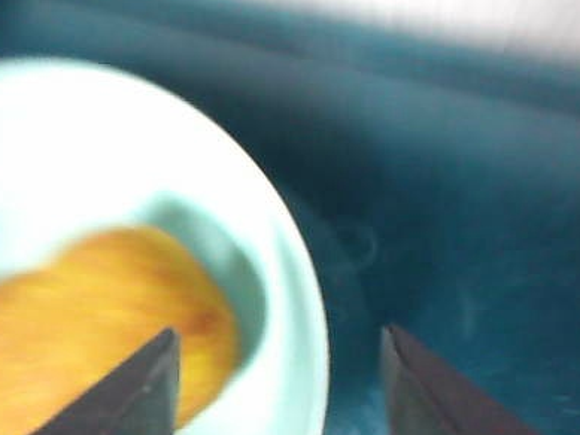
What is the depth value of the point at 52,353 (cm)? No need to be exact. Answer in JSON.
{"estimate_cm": 15}

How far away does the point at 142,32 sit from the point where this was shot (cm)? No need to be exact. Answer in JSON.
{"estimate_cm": 20}

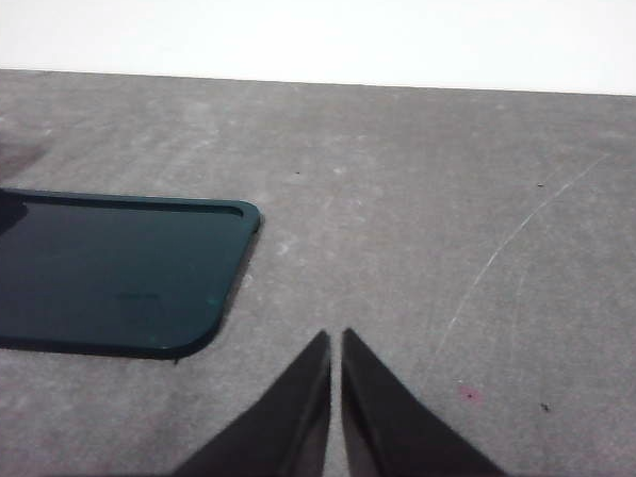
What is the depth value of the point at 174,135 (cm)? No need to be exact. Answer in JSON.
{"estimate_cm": 53}

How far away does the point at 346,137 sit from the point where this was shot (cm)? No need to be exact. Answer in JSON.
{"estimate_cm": 53}

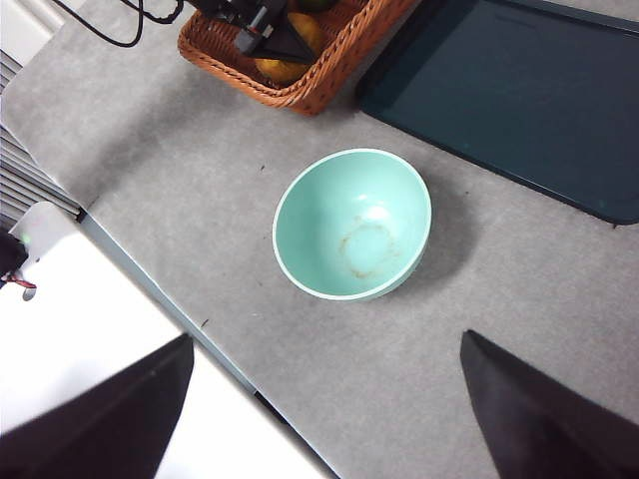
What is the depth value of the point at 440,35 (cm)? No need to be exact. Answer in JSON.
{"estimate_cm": 43}

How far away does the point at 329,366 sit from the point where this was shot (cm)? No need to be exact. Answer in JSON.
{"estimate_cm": 35}

